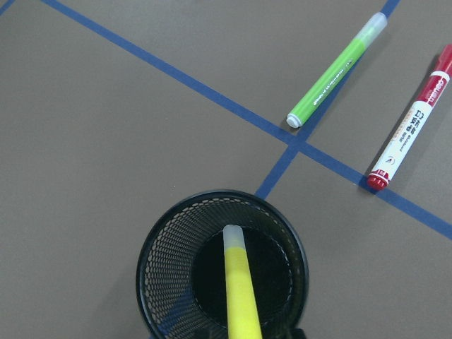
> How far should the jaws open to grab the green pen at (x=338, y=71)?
around 0.6 inches
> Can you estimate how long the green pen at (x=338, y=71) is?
around 5.4 inches
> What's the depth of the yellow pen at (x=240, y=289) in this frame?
around 7.0 inches
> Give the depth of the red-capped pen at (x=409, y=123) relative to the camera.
around 10.2 inches
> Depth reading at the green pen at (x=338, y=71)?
around 11.2 inches
